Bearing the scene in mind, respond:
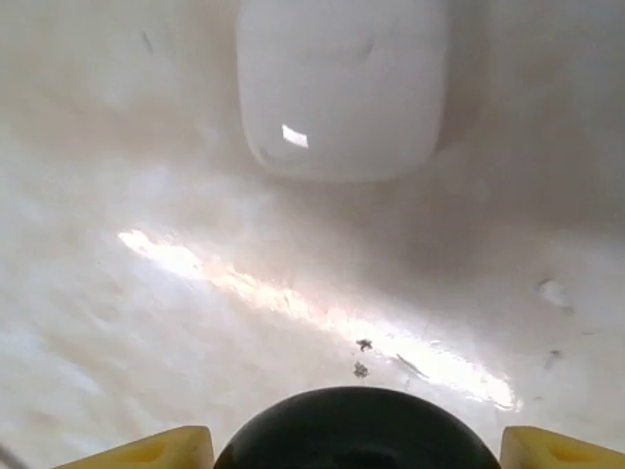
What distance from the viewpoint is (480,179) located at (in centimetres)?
13.1

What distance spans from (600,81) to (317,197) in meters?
0.072

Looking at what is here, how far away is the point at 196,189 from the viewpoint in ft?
0.491

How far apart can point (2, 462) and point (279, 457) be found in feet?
0.545

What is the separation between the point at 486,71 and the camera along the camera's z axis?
0.407 feet

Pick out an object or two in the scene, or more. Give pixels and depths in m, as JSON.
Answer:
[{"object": "white case", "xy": [343, 70], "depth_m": 0.111}]

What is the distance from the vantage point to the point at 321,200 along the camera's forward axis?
14.2 centimetres

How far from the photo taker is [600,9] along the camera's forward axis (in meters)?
0.115

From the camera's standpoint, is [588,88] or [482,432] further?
[482,432]

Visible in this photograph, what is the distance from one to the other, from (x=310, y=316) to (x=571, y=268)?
2.73 inches

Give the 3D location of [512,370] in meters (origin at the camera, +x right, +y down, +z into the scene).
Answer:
(0.054, 0.036, 0.142)

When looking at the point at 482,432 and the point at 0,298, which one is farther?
the point at 0,298

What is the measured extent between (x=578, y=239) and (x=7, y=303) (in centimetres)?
16.7

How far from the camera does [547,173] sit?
0.416 feet

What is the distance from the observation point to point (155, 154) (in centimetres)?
14.9

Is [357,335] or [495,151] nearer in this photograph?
[495,151]

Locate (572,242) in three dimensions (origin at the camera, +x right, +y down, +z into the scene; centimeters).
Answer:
(6.4, 0.2, 13.0)

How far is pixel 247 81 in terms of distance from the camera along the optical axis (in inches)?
5.09
